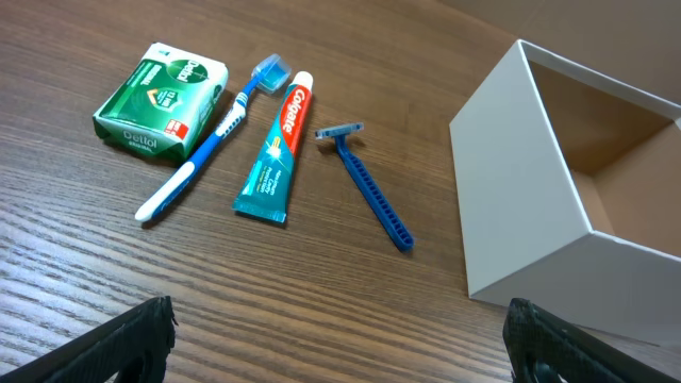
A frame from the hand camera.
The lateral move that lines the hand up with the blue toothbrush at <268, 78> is 6.2 cm to the left.
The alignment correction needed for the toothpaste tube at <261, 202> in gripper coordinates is 5.2 cm to the left and 3.4 cm down.
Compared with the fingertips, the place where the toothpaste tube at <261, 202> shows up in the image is higher.
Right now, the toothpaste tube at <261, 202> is 14.4 cm from the gripper tips.
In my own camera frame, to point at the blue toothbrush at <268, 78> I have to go up.
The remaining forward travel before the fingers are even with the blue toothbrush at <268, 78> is 23.7 cm.
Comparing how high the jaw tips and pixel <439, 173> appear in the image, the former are lower.
